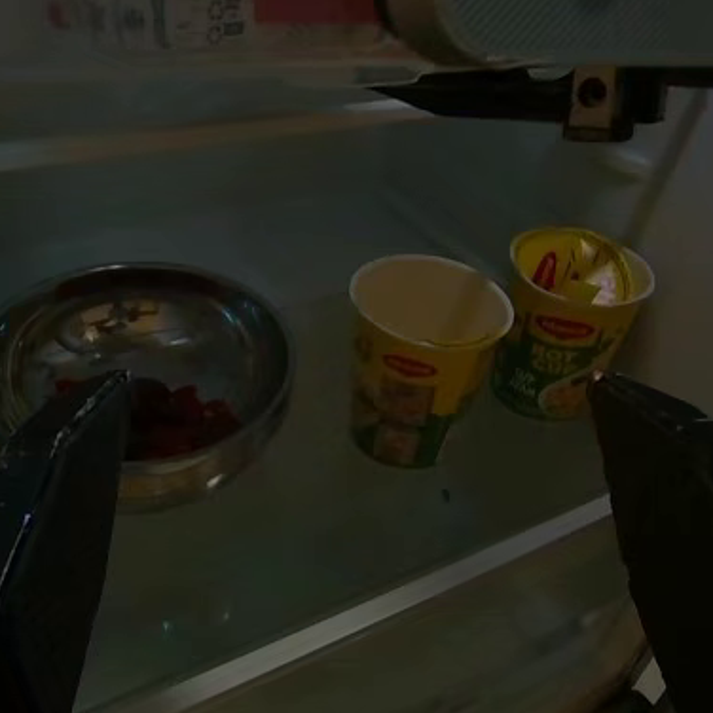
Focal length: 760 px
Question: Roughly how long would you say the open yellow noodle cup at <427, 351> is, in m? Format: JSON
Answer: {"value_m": 0.119}

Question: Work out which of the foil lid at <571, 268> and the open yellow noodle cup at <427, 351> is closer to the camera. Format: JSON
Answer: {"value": "open yellow noodle cup"}

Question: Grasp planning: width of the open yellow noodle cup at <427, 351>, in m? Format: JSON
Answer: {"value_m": 0.071}

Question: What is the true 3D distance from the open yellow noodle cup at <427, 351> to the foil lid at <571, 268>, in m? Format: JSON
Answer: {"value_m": 0.141}

